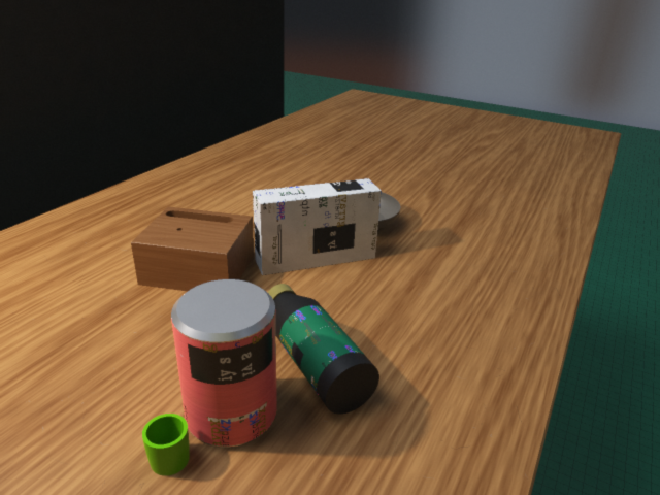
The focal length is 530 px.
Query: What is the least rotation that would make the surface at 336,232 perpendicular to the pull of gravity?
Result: approx. 90°
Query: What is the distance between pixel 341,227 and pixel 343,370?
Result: approx. 24.2 cm
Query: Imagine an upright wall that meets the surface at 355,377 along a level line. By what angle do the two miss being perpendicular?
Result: approx. 90°
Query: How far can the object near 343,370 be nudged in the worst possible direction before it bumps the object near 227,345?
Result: approx. 2.6 cm
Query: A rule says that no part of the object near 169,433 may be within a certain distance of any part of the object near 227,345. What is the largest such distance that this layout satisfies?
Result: approx. 0.8 cm
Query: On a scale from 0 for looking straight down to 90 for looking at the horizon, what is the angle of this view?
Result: approx. 61°
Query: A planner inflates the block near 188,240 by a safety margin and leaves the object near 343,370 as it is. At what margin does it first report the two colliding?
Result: approx. 6.0 cm
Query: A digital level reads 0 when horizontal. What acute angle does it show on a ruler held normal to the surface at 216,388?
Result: approx. 0°
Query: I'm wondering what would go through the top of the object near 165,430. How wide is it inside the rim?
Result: approx. 2.6 cm
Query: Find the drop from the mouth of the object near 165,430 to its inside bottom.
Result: approx. 2.8 cm
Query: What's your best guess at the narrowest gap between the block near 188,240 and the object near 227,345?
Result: approx. 13.1 cm
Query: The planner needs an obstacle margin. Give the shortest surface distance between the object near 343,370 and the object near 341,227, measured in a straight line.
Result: approx. 7.9 cm
